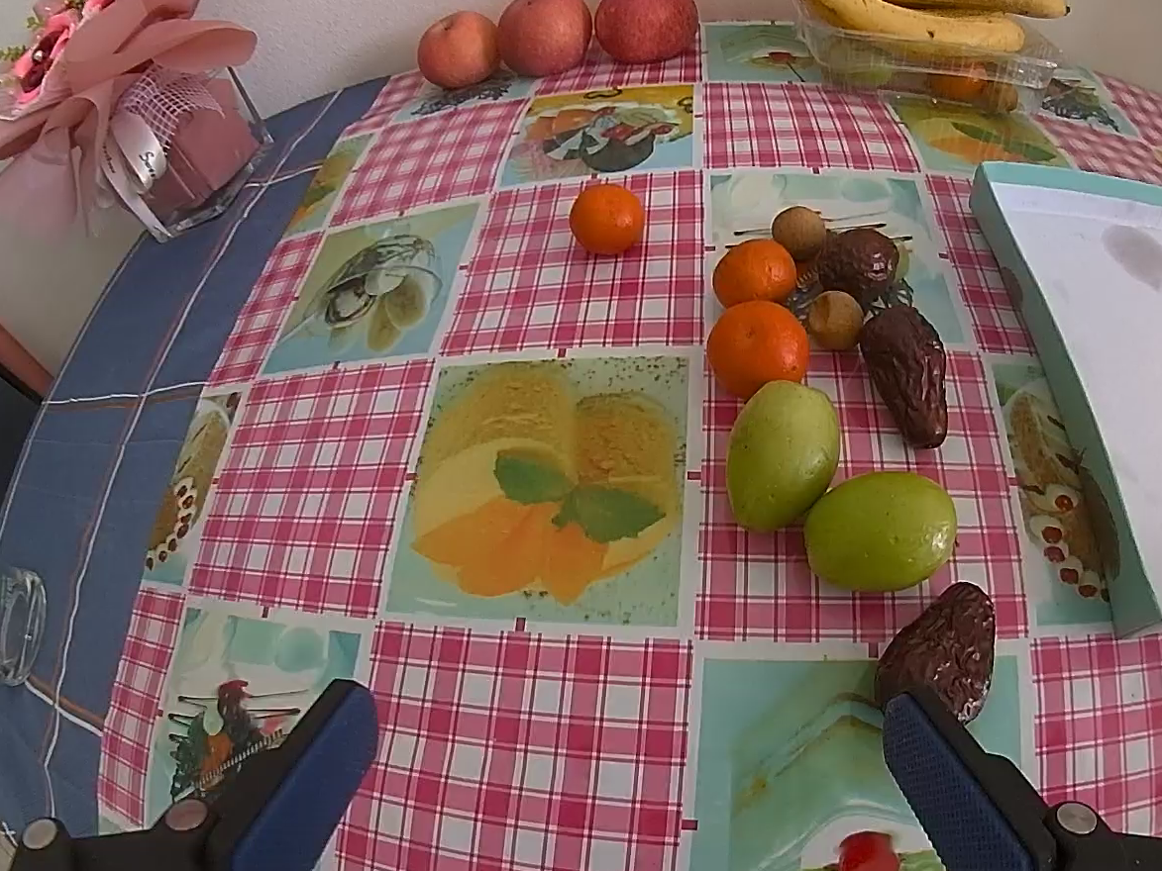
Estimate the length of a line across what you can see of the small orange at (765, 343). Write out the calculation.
True size ~ 3.8 cm
Endpoints: (708, 361), (805, 331)
Apparent size = sqrt((805 - 708)**2 + (361 - 331)**2) = 102 px
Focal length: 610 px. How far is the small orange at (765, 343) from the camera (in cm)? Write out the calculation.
Distance = focal length * true size / apparent size = 610 * 3.8 / 102 = 22.7 cm
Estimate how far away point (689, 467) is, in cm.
22.7
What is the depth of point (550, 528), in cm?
22.5
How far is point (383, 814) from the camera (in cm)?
18.5
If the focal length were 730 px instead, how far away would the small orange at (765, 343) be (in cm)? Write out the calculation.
Distance = focal length * true size / apparent size = 730 * 3.8 / 102 = 27.2 cm
